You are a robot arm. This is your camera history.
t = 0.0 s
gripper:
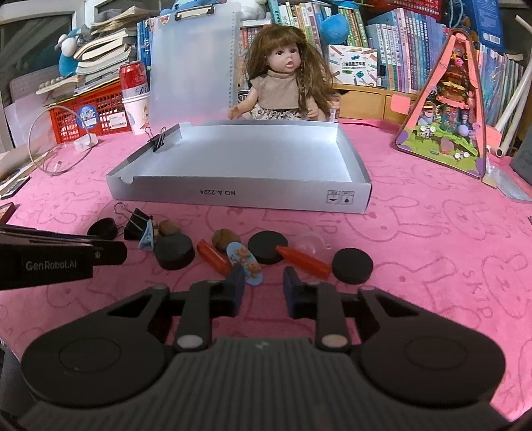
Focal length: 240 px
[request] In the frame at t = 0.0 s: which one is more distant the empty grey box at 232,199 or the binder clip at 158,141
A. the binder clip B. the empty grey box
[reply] A. the binder clip
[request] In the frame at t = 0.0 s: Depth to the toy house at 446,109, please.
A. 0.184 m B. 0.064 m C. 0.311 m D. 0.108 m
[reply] C. 0.311 m
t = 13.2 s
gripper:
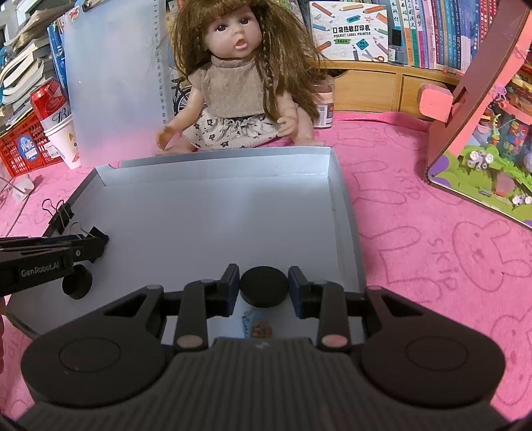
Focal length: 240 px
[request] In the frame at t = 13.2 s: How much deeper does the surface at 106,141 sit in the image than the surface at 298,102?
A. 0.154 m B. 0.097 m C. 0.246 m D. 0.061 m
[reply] D. 0.061 m
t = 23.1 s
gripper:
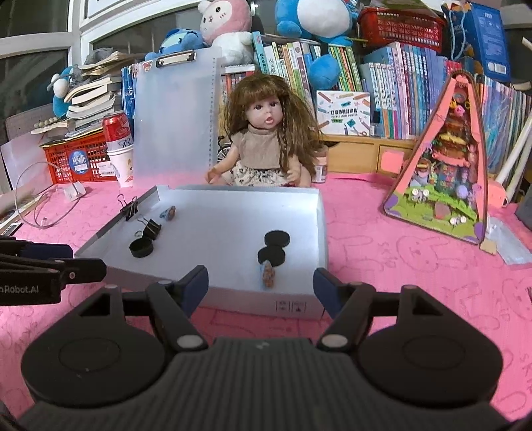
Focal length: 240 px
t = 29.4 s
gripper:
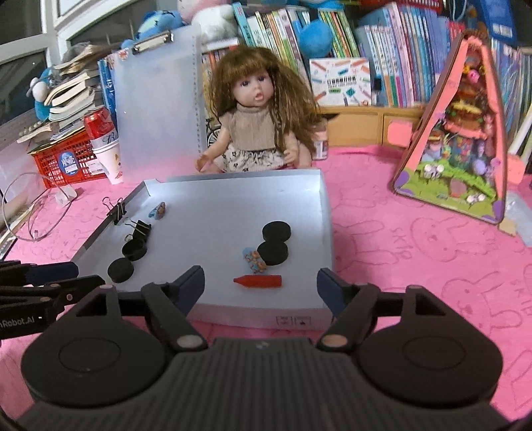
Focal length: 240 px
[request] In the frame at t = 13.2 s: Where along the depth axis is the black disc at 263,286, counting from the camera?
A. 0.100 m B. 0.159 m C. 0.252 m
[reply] B. 0.159 m
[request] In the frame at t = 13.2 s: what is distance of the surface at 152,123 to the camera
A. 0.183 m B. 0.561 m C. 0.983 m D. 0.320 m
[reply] D. 0.320 m
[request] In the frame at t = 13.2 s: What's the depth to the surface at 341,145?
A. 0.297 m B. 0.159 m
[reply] A. 0.297 m
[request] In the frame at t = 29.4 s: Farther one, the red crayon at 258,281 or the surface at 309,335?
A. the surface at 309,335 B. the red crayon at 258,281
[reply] B. the red crayon at 258,281
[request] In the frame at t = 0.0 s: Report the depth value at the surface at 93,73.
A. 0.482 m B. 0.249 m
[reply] A. 0.482 m
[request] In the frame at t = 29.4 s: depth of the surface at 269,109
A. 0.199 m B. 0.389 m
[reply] B. 0.389 m
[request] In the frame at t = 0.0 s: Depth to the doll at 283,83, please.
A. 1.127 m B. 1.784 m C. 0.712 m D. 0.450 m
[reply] D. 0.450 m
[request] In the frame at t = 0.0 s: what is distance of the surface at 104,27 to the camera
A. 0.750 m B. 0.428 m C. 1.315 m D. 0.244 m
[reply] B. 0.428 m
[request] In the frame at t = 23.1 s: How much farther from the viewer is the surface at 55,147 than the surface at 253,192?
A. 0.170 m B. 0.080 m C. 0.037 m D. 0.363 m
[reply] A. 0.170 m
